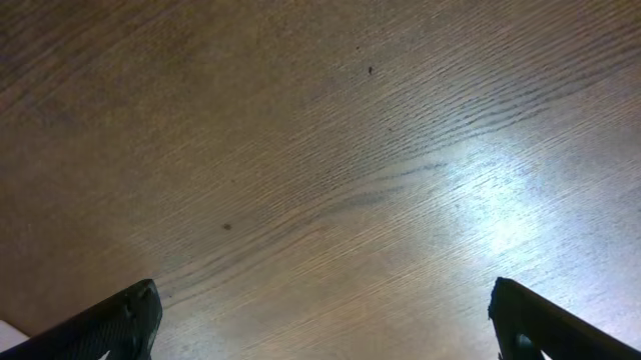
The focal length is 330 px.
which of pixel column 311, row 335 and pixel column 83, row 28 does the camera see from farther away Pixel column 311, row 335.
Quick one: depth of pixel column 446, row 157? Around 22.8 cm.
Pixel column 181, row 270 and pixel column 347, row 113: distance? Around 17.0 cm.
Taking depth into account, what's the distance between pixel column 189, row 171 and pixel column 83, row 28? Around 9.8 cm.
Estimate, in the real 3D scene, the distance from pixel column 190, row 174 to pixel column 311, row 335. Around 17.6 cm.
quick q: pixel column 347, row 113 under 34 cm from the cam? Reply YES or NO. YES.
